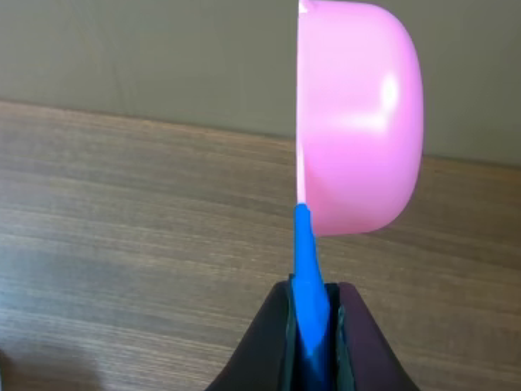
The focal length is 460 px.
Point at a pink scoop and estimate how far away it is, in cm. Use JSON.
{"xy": [357, 64], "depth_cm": 11.2}
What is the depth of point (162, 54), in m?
0.46
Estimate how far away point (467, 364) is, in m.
0.37
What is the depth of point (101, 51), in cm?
47.0
